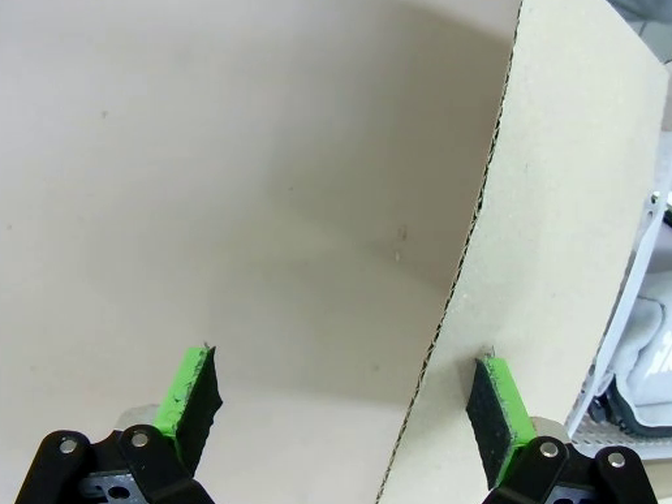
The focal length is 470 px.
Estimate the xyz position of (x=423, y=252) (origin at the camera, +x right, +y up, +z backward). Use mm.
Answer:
(55, 0, -291)

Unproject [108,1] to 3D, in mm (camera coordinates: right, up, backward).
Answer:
(-133, 149, -230)

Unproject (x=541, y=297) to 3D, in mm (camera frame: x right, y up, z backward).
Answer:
(68, -15, -146)

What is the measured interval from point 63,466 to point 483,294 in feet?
0.389

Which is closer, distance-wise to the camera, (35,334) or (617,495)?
(617,495)

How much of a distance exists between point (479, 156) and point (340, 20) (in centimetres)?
11.8

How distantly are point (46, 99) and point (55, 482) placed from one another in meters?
0.245

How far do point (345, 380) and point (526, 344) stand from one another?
175mm

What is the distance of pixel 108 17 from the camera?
23.2 cm

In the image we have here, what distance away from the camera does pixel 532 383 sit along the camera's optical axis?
15.8 cm

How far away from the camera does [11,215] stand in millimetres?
251

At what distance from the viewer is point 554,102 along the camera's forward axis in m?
0.132

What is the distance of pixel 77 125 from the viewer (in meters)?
0.245

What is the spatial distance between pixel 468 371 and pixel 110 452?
105 millimetres

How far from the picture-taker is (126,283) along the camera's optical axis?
0.271 m

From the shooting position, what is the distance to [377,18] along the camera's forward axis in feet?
0.832

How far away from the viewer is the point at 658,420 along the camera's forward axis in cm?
32.1

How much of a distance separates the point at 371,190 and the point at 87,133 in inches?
6.85

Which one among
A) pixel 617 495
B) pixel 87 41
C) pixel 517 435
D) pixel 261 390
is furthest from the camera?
pixel 261 390

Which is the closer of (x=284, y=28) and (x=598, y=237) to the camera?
(x=598, y=237)

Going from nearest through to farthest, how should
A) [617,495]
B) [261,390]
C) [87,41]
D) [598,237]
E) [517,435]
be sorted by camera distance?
[617,495] → [517,435] → [598,237] → [87,41] → [261,390]

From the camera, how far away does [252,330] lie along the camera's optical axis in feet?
0.946

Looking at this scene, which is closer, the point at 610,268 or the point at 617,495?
the point at 617,495
